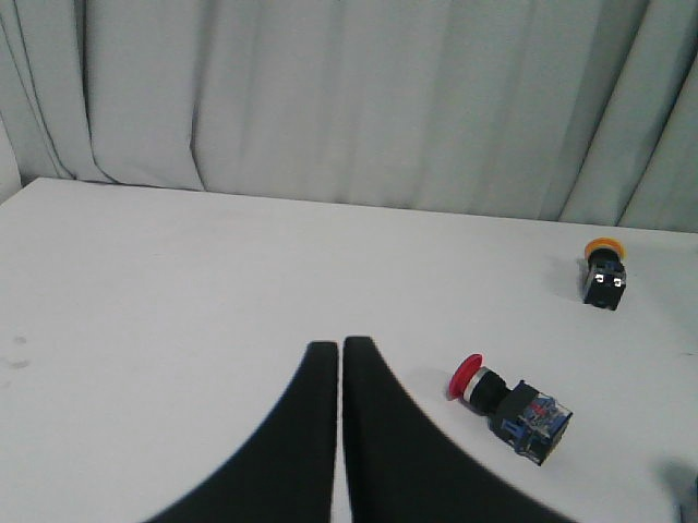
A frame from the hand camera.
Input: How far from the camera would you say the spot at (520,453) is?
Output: The spot at (520,453) sits about 0.359 m away.
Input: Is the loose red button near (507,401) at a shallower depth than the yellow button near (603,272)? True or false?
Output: True
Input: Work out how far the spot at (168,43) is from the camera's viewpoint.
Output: Maybe 0.564 m.
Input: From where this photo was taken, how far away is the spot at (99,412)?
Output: Estimated at 0.367 m.
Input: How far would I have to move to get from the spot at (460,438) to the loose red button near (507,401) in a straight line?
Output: About 0.042 m, straight-line.
